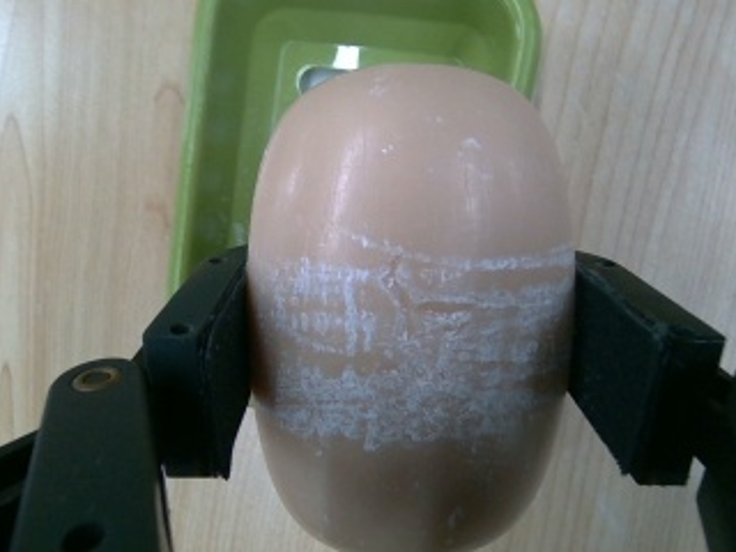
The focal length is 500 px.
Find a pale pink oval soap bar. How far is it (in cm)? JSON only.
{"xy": [410, 270], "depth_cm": 6.5}
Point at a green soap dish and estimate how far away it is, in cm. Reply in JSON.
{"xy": [274, 44], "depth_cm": 15.0}
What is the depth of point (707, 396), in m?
0.065
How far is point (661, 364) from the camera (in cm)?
6.3
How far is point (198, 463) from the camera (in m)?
0.068
